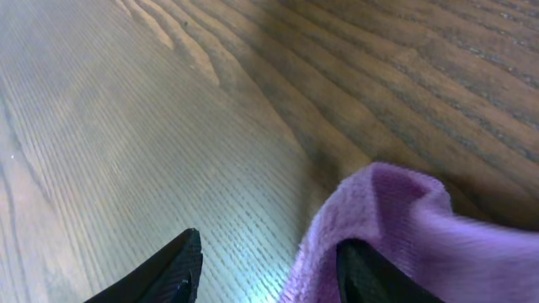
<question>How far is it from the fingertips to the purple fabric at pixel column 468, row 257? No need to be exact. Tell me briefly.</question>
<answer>Around 75 millimeters to the purple fabric.</answer>
